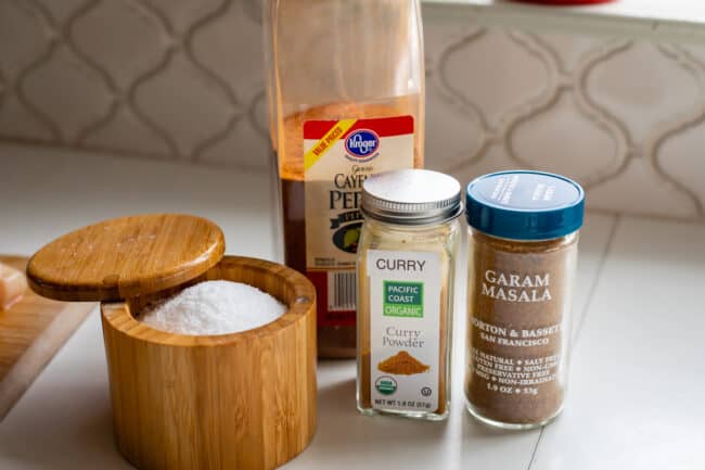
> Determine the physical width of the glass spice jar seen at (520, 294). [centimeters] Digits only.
4.8
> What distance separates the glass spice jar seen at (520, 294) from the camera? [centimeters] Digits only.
70.1
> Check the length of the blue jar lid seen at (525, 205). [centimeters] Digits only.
5.3
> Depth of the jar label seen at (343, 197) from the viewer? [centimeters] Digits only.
76.0
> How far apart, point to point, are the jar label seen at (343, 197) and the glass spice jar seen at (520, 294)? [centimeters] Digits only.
11.0
